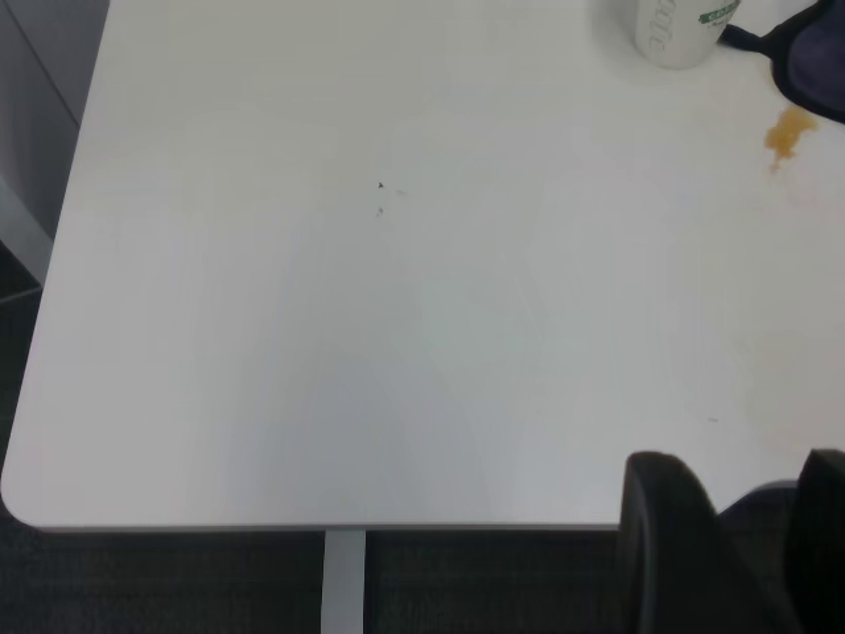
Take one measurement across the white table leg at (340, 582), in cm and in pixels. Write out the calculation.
Real span ~ 6.9 cm
Opposite edges: (323, 582), (364, 583)
Span in the image = sqrt((364 - 323)**2 + (583 - 582)**2) = 41 px
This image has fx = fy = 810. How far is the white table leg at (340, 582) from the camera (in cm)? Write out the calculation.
Depth = focal length * real span / span in the image = 810 * 6.9 / 41 = 136.3 cm
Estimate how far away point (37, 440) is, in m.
0.49
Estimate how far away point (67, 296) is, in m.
0.54
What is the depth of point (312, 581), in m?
1.38
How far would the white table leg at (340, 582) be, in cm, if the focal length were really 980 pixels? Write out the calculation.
Depth = focal length * real span / span in the image = 980 * 6.9 / 41 = 164.9 cm
